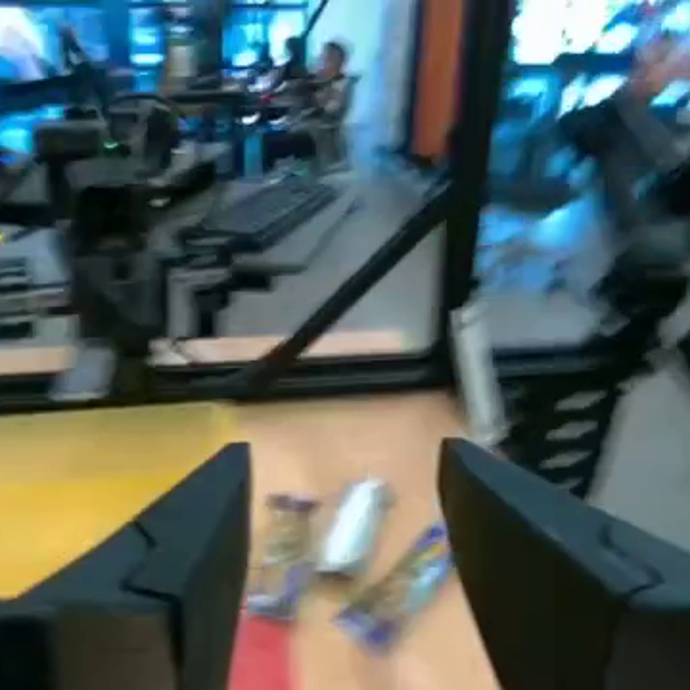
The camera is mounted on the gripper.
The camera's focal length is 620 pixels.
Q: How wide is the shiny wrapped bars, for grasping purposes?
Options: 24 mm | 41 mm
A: 41 mm
